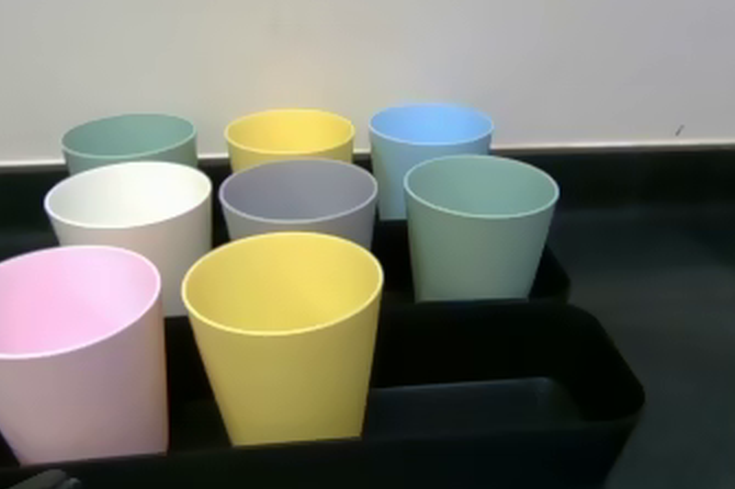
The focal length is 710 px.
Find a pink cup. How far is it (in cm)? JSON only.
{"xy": [55, 319], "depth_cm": 28.2}
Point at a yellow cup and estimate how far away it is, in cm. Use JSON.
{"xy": [279, 290], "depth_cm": 29.9}
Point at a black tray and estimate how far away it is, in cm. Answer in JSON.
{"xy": [503, 384], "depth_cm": 35.4}
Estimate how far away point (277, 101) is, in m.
0.447
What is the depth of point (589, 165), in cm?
48.4
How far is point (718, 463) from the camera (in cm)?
31.0
